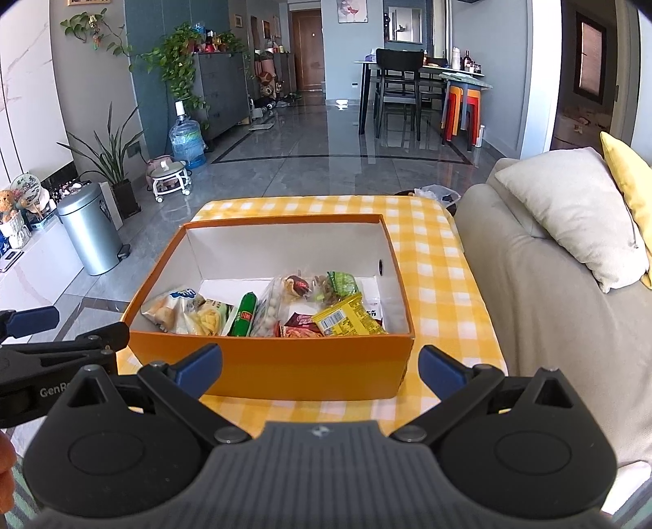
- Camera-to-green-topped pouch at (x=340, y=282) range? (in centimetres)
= 42.3
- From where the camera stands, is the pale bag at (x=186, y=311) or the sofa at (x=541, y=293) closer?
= pale bag
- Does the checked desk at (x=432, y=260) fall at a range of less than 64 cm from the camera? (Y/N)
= Y
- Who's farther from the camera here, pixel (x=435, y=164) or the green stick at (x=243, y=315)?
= pixel (x=435, y=164)
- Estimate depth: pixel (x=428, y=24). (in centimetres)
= 337.1
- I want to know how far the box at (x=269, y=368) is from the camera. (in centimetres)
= 27.9
